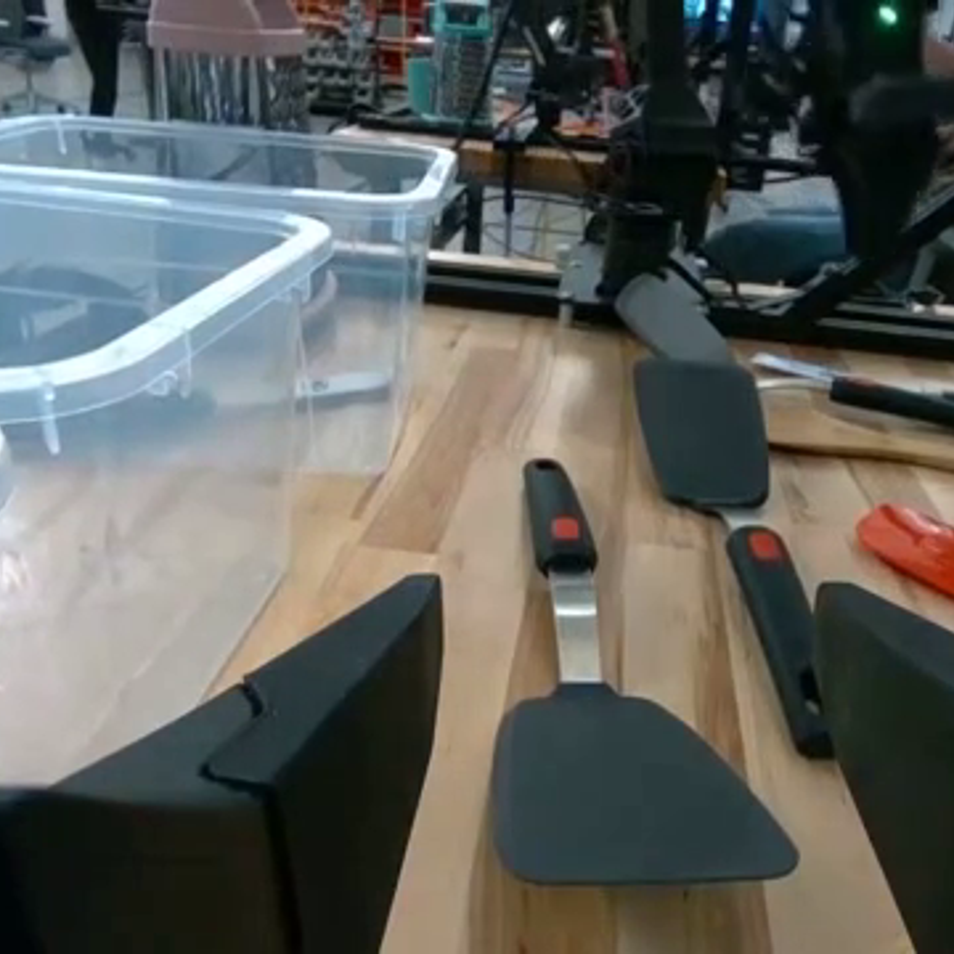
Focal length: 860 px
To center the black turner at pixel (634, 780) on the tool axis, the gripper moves 1.1 cm to the right and 11.4 cm down.
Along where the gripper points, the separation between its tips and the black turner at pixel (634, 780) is 11.4 cm.
